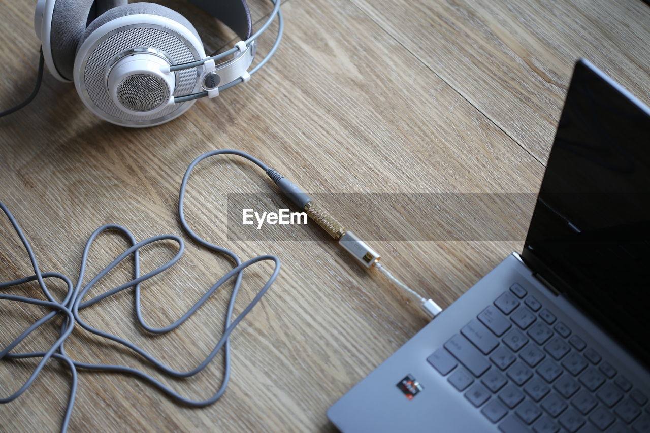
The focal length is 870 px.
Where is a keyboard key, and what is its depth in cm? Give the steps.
Location: (467, 355)
Edge pixels: (450, 338), (485, 371)
Apparent size = √((485 − 450)² + (371 − 338)²) = 48 px
Real size ≈ 3.2 cm
Depth = focal length × real size / apparent size = 870 × 3.2 / 48 = 58.0 cm
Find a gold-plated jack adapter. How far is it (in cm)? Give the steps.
Location: (324, 220)
Edge pixels: (306, 203), (342, 235)
Apparent size = √((342 − 306)² + (235 − 203)²) = 48 px
Real size ≈ 3.5 cm
Depth = focal length × real size / apparent size = 870 × 3.5 / 48 = 63.4 cm
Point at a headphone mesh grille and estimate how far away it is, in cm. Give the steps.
Location: (127, 44)
Edge pixels: (83, 76), (194, 56)
Apparent size = √((194 − 83)² + (76 − 56)²) = 113 px
Real size ≈ 8.2 cm
Depth = focal length × real size / apparent size = 870 × 8.2 / 113 = 63.1 cm
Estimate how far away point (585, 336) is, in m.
0.586
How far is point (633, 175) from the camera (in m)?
0.514
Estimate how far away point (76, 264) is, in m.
0.639
